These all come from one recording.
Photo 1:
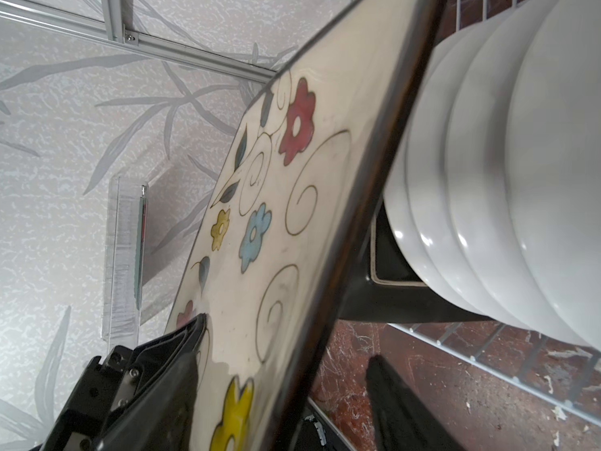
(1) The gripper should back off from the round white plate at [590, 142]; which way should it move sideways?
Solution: left
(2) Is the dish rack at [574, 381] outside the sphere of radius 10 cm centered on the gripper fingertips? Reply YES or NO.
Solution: YES.
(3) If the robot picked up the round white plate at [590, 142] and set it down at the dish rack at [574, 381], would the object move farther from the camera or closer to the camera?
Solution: farther
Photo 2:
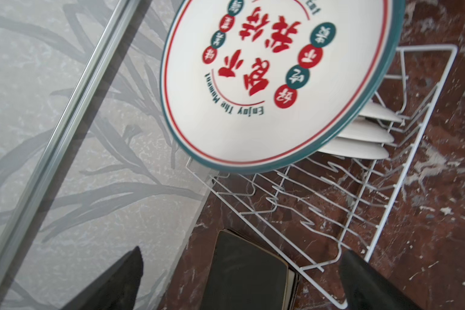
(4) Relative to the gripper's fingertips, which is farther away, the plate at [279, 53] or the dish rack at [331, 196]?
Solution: dish rack
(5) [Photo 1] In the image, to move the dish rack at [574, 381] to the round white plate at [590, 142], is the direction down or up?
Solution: up
